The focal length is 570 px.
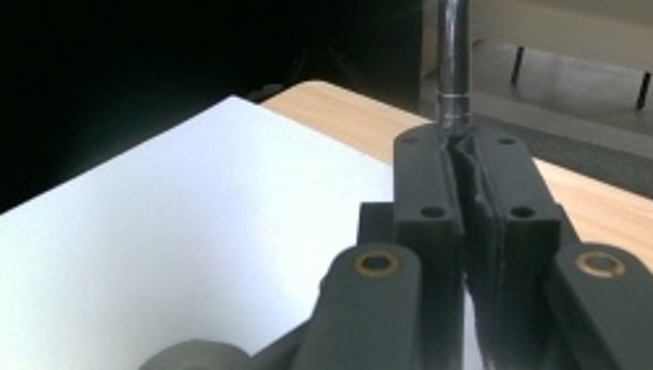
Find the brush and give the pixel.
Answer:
[452,22]

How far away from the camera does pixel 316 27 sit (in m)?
1.208

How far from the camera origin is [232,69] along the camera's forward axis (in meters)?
1.090

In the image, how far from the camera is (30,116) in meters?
0.858

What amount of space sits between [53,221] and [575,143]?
1456 mm

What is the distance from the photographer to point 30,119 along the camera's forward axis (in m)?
0.859

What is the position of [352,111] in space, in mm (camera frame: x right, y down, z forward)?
(28, -76, 580)

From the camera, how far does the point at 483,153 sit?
0.310 feet

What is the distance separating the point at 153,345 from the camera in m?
0.357

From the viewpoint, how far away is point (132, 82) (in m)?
0.949

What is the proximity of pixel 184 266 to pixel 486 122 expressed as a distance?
1485 mm

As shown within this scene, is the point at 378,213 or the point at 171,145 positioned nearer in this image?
the point at 378,213

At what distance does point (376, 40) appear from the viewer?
51.78 inches

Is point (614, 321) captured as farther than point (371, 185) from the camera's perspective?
No

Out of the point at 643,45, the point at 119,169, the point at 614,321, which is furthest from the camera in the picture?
the point at 643,45

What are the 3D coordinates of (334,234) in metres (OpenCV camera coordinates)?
(0.007, 0.034, 0.404)

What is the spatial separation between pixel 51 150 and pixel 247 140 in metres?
0.498

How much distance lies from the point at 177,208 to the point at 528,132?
1.413 meters
